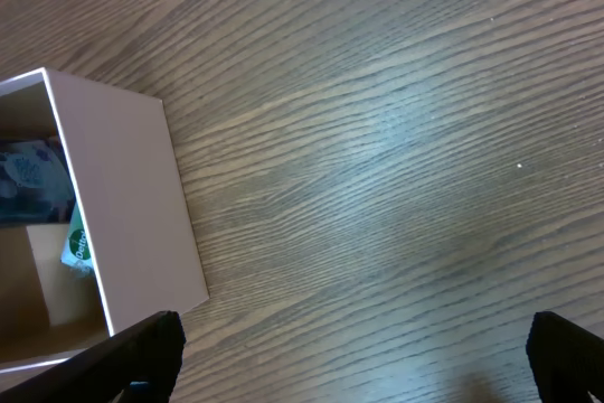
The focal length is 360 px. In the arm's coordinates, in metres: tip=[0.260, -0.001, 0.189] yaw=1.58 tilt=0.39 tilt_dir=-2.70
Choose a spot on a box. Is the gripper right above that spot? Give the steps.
Box: pixel (66, 311)
Spot straight below the gripper: (394, 224)
Gap right in the image: about -0.325 m
Gap up in the image: about -0.098 m
Image right, in the arm's axes = (cos(yaw), sin(yaw)) = (cos(1.58), sin(1.58)) = (-0.009, 1.000)
Image up, in the arm's axes = (-sin(yaw), cos(yaw)) = (-1.000, -0.009)
Move = gap right * image right + gap up * image up = -0.325 * (-0.009, 1.000) + (-0.098) * (-1.000, -0.009) = (0.101, -0.324) m
New position = tip + move = (0.260, -0.001) + (0.101, -0.324) = (0.361, -0.325) m
Distance to move = sqrt(0.101^2 + (-0.324)^2) = 0.339 m
Lined up (within 0.02 m)? 0.339 >= 0.02, so no
